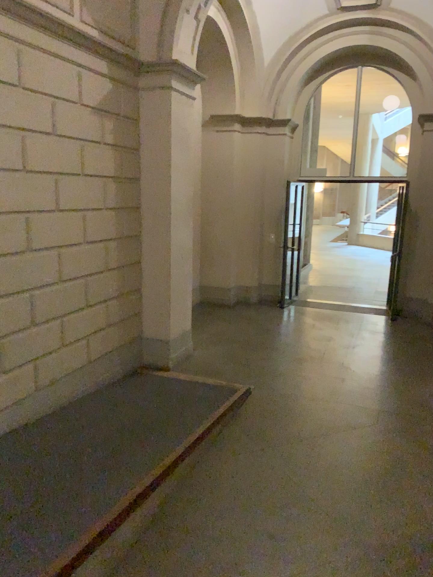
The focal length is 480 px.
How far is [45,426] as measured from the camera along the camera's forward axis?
3586mm

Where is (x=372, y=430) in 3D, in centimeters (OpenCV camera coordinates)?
(128, 119, 397)

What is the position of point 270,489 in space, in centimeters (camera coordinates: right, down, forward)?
(35, 133, 315)

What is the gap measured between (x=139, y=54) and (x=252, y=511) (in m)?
3.99

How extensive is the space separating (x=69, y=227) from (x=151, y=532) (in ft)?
7.71

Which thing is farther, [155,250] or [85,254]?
[155,250]

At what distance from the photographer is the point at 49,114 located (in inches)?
140

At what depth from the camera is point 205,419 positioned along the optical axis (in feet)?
12.4

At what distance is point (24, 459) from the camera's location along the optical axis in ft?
10.0

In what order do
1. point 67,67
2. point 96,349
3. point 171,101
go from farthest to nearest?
point 171,101 → point 96,349 → point 67,67

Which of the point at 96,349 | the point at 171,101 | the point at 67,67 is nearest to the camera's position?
the point at 67,67

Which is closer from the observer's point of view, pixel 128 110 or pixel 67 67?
pixel 67 67

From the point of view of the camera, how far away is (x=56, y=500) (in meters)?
2.62

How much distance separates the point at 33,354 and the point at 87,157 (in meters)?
1.67

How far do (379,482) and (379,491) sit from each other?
11cm

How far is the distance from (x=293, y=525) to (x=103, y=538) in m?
1.13

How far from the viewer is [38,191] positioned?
3.50 meters

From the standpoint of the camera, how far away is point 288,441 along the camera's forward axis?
3756 mm

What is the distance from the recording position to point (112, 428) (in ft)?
11.8

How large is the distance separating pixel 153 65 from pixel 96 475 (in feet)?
12.0

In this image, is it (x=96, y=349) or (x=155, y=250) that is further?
(x=155, y=250)

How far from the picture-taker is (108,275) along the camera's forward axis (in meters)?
4.52

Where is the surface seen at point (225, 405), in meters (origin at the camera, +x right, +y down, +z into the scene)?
(0.07, 1.02, 4.11)
